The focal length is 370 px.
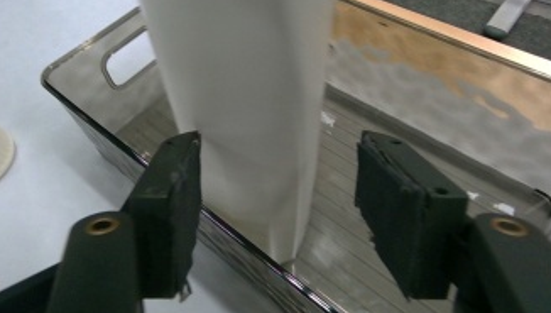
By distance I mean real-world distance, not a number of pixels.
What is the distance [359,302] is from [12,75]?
1.061 feet

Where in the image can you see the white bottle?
(245, 61)

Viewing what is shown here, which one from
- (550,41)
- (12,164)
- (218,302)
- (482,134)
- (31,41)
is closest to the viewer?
(218,302)

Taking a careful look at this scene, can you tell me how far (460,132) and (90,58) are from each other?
0.23 meters

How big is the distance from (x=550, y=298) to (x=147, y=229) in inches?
2.59

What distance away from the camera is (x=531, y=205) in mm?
227

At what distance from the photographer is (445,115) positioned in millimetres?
234

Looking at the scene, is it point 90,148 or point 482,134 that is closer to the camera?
point 482,134

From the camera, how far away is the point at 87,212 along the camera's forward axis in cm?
23.0

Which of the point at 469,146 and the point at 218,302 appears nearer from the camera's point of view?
the point at 218,302

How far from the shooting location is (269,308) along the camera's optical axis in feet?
0.65

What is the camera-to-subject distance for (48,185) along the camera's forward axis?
24.1 cm

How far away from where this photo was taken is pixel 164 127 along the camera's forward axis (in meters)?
0.26

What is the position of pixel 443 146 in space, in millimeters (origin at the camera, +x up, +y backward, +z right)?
(7, -249, 110)

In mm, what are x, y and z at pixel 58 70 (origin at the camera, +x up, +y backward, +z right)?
(48, -195, -122)

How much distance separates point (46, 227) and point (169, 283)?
197mm

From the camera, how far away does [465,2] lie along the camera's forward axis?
50.85 inches

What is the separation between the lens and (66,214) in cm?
22.9
